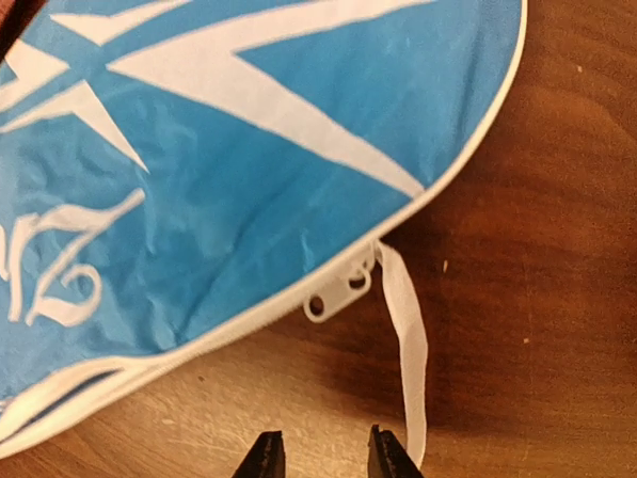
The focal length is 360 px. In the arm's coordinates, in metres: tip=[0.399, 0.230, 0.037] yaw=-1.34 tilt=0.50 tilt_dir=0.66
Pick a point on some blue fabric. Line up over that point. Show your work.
Blue fabric: at (398, 79)
Where the gripper would land: (342, 413)
Gap right in the picture ≈ 0.023 m
Gap up in the picture ≈ 0.111 m
Picture right, in the arm's axes = (cos(yaw), sin(yaw)) = (cos(-1.34), sin(-1.34)) = (0.229, -0.973)
Picture up, in the arm's axes = (-sin(yaw), cos(yaw)) = (0.973, 0.229)
Move = gap right × picture right + gap up × picture up = 0.023 × (0.229, -0.973) + 0.111 × (0.973, 0.229) = (0.113, 0.003) m
New position = tip + move = (0.399, 0.230) + (0.113, 0.003) = (0.512, 0.233) m
Length of the move = √(0.113² + 0.003²) = 0.113 m
Lined up before moving (within 0.02 m)? 0.113 ≥ 0.02, so no
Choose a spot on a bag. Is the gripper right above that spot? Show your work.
Bag: at (112, 260)
Where the gripper would land: (342, 413)
Gap right in the picture ≈ -0.076 m
Gap up in the picture ≈ 0.055 m
Picture right, in the arm's axes = (cos(yaw), sin(yaw)) = (cos(-1.34), sin(-1.34)) = (0.229, -0.973)
Picture up, in the arm's axes = (-sin(yaw), cos(yaw)) = (0.973, 0.229)
Move = gap right × picture right + gap up × picture up = -0.076 × (0.229, -0.973) + 0.055 × (0.973, 0.229) = (0.036, 0.087) m
New position = tip + move = (0.399, 0.230) + (0.036, 0.087) = (0.435, 0.317) m
Length of the move = √(0.036² + 0.087²) = 0.094 m
Lined up (within 0.02 m)? 0.094 ≥ 0.02, so no
